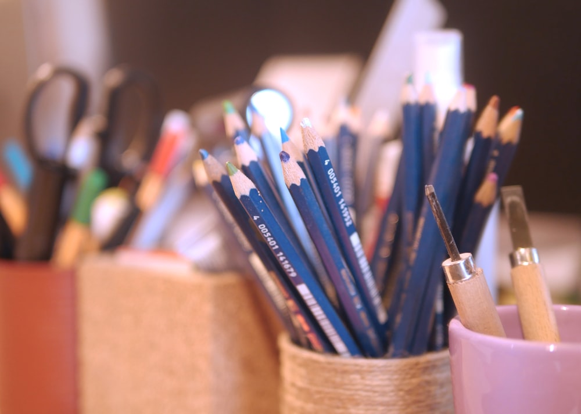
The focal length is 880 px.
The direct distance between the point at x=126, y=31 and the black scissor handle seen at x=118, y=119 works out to 6in.
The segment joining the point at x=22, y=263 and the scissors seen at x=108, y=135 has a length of 3in.
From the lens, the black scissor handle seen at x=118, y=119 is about 18in away.
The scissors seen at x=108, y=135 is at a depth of 18in.
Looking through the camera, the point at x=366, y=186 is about 15in away.
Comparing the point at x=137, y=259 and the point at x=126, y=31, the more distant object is the point at x=126, y=31.
